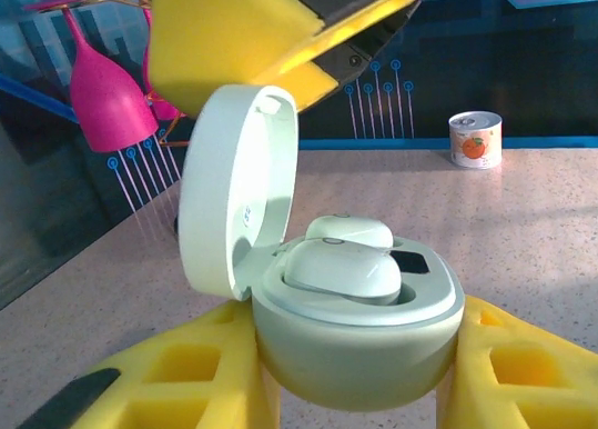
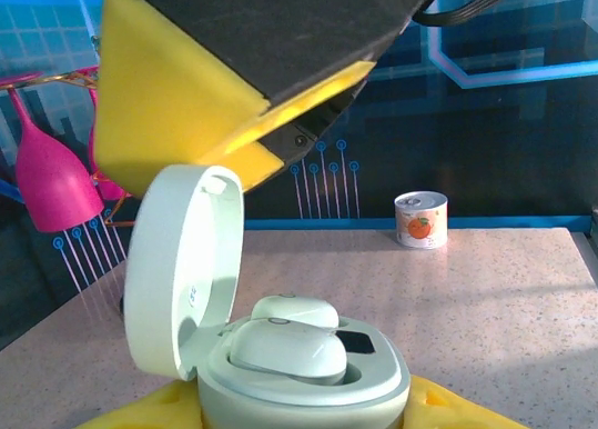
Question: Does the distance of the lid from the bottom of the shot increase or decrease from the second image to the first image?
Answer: Increase.

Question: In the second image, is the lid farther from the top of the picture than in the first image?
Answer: Yes.

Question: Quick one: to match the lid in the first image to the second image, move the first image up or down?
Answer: Down.

